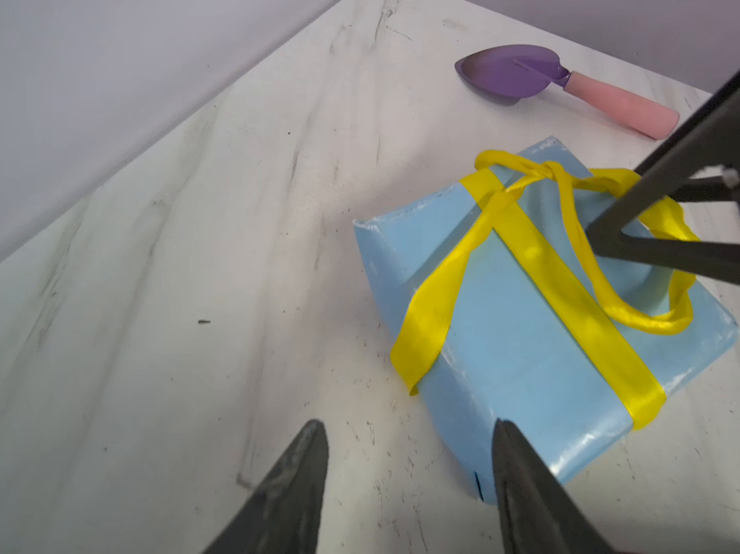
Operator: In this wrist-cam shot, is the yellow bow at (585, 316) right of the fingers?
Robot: yes
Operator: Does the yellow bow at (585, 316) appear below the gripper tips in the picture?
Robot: no
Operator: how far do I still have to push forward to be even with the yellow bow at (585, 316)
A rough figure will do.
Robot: 6 centimeters
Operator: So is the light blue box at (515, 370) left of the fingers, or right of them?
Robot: right
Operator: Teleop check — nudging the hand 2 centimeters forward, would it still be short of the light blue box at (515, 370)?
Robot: yes
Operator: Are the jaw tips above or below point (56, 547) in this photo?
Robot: above
